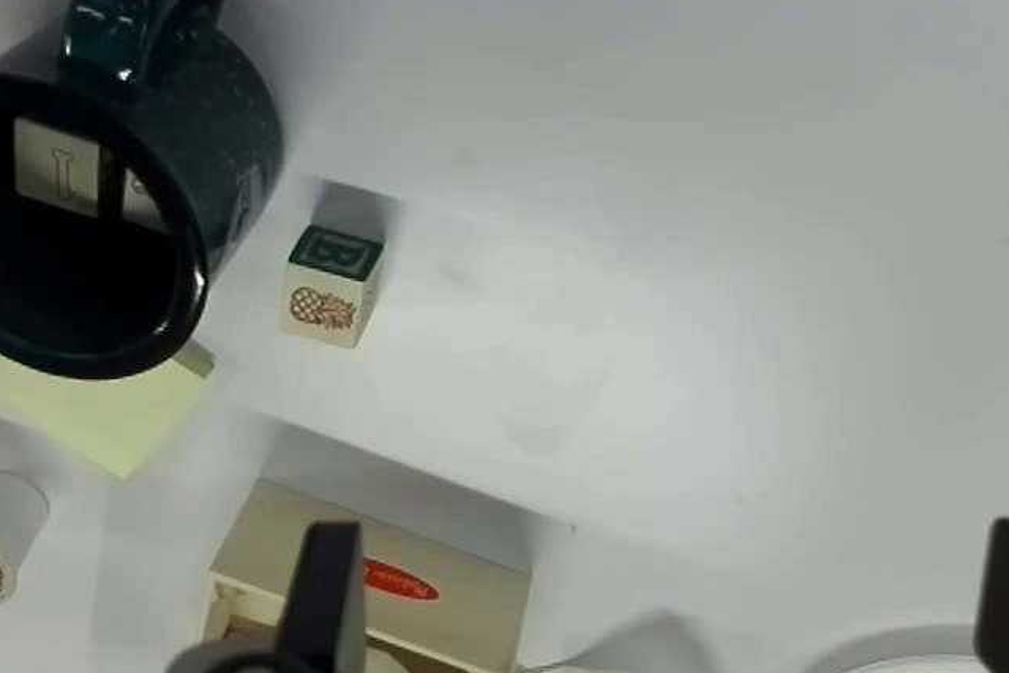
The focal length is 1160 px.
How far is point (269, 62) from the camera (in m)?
0.40
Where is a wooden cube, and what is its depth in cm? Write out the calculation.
Pixel: (335, 259)
Endpoints: (316, 338), (344, 234)
Size in pixels = sqrt((344 - 316)^2 + (338 - 234)^2) = 108 px
Physical size ≈ 4.0 cm
Depth = focal length * physical size / size in pixels = 1160 * 4.0 / 108 = 43.0 cm
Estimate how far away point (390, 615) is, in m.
0.49
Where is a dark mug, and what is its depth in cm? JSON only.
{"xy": [19, 247], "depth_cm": 39.7}
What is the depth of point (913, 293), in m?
0.41
